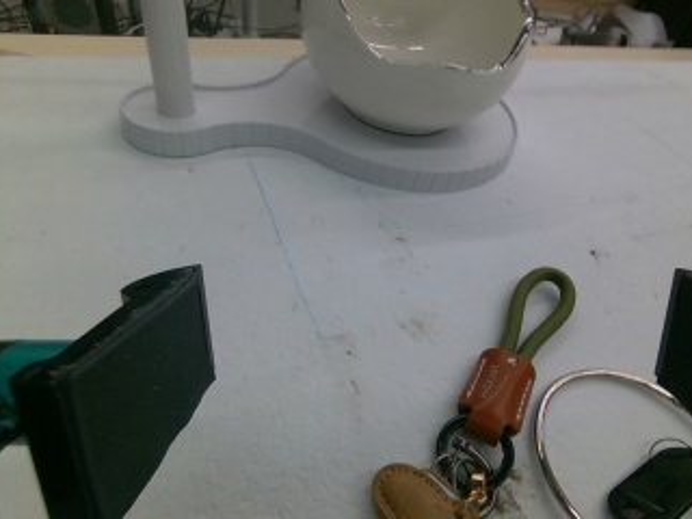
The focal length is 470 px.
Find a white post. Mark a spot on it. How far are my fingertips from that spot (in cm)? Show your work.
Where the fingertips would meet: pixel (427, 290), depth ≈ 11.4 cm
White post: pixel (178, 81), depth ≈ 25.2 cm
Forward = object depth - fingertip depth = 25.2 - 11.4 = 13.8 cm
Right of the fingertips ≈ -12.2 cm
Down from the fingertips ≈ -10.4 cm
Distance = sqrt(forward^2 + right^2 + down^2) = sqrt(13.8^2 + (-12.2)^2 + (-10.4)^2) = 21.2 cm
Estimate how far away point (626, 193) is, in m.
0.325
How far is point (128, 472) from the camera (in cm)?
6.4
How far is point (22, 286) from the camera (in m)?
0.186
